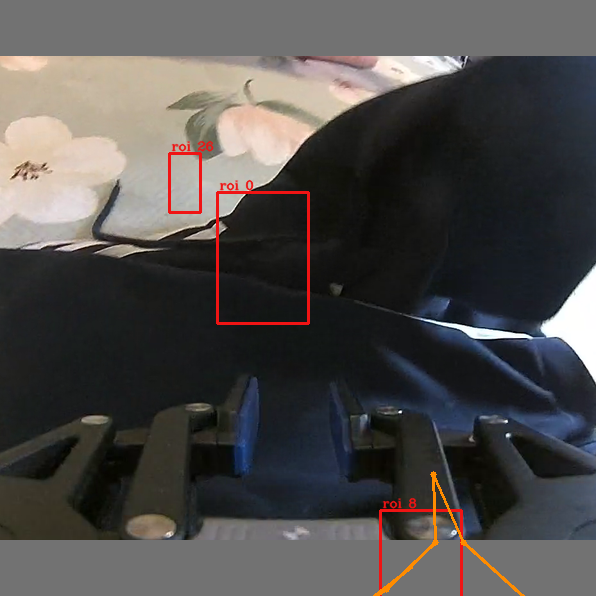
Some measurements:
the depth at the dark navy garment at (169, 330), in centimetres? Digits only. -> 26.8
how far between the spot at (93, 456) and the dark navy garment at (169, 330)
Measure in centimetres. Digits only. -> 19.2
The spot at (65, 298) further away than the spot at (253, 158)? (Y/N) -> N
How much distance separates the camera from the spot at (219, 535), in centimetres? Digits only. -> 6.0
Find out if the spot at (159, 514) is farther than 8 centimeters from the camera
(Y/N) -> N
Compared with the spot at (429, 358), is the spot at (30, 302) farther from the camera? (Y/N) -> N
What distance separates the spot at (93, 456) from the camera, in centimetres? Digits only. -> 8.0
